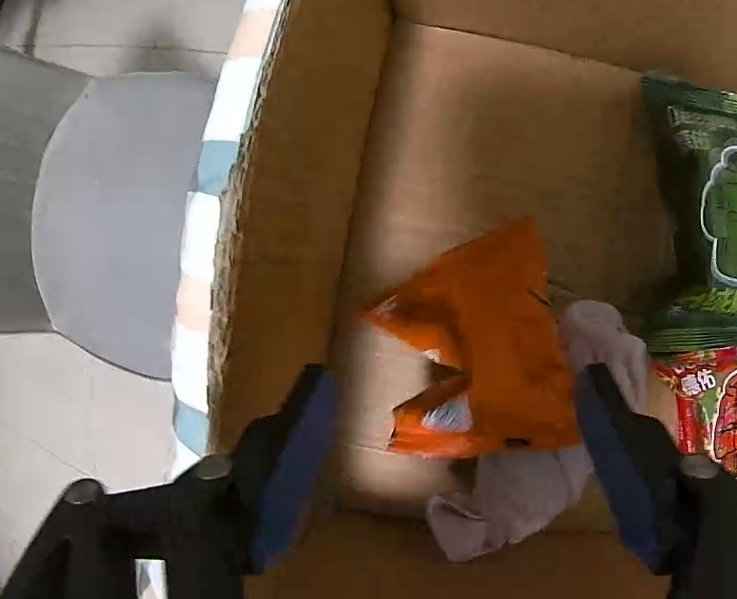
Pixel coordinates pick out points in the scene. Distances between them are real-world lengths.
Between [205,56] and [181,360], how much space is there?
94.0 centimetres

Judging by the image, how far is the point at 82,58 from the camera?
100.3cm

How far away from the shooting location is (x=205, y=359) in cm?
24.1

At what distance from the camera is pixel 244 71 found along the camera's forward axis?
21.8cm

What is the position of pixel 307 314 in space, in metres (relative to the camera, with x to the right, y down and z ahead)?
(-0.021, 0.006, 0.168)

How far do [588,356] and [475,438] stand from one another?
0.049 meters

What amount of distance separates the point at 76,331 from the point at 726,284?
724 millimetres

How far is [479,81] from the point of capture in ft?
0.620

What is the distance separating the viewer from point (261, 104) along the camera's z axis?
4.03 inches

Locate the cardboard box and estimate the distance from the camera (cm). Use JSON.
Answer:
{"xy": [321, 86], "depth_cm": 13.2}

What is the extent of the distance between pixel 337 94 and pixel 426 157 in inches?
2.40

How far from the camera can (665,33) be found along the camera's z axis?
13.9 cm

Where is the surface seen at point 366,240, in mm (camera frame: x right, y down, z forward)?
(-1, -25, 203)

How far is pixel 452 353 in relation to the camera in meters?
0.152

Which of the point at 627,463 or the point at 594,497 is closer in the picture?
the point at 627,463

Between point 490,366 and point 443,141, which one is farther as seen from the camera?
point 443,141

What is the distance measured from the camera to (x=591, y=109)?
0.183 meters

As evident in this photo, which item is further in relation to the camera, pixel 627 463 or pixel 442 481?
pixel 442 481
